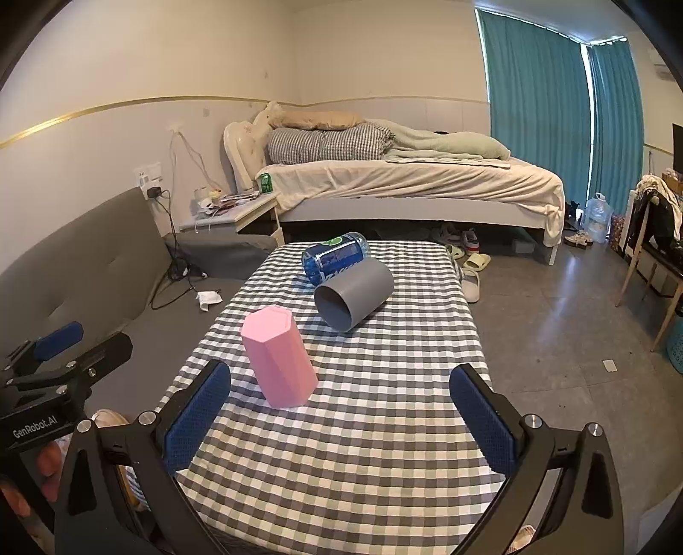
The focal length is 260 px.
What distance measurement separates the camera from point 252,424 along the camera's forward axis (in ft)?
0.79

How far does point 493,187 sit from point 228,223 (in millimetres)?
1424

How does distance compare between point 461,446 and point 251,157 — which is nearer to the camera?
point 461,446

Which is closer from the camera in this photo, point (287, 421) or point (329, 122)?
point (287, 421)

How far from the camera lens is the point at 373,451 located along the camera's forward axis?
0.21 metres

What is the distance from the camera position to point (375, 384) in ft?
0.91

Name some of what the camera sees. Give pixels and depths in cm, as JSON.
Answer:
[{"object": "pink cup", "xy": [278, 356], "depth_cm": 22.8}]

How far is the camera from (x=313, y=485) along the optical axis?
0.601 ft

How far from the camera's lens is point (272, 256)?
586 mm

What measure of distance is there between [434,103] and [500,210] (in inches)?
71.91

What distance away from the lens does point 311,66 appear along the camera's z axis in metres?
2.25

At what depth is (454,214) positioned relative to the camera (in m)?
1.39

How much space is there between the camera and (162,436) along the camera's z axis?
5.4 cm

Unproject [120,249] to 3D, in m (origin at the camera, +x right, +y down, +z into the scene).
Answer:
(-0.846, -0.140, 0.739)

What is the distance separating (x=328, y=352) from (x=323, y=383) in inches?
1.95

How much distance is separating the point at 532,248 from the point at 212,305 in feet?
6.46

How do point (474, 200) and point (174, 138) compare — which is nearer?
point (174, 138)

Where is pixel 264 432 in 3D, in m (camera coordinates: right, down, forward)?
(-0.079, 0.150, 0.233)
